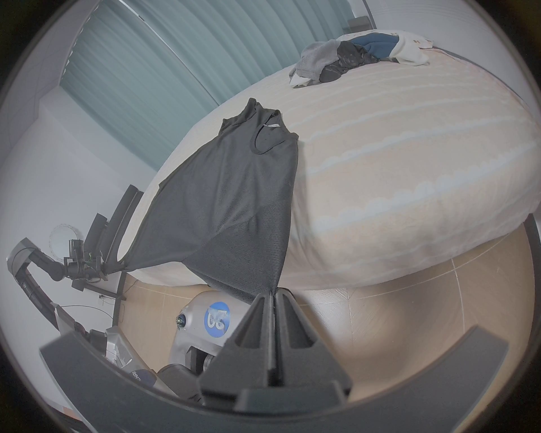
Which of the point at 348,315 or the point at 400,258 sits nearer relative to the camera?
the point at 400,258

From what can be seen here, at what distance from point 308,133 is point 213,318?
47.1 centimetres

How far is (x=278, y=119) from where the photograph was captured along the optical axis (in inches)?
11.49

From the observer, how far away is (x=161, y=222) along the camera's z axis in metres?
0.337

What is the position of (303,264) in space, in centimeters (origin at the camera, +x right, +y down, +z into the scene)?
(4.1, 5.8, 17.4)

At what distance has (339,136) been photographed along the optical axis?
0.610 feet

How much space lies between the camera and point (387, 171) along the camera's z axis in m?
0.127

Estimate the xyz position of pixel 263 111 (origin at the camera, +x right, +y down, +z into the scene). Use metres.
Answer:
(-0.018, -0.291, 0.351)

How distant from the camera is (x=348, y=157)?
160 millimetres

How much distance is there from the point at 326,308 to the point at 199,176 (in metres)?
0.552

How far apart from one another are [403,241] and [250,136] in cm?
32.7

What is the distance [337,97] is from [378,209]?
0.285 m

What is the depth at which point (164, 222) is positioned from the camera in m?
0.324

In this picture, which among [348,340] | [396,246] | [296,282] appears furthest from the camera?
[348,340]

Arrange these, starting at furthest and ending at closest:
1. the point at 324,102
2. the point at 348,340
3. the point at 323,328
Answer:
the point at 323,328 > the point at 348,340 > the point at 324,102

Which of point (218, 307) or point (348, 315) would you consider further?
point (348, 315)

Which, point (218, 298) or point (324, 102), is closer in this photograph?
point (324, 102)

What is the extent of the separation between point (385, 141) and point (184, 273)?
1.461ft

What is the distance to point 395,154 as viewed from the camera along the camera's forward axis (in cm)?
12.8

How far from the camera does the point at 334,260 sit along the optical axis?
15.8 centimetres

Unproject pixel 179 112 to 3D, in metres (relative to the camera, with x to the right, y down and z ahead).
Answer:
(-1.109, -1.274, 1.356)

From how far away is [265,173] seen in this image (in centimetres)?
20.3

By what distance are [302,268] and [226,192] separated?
164mm
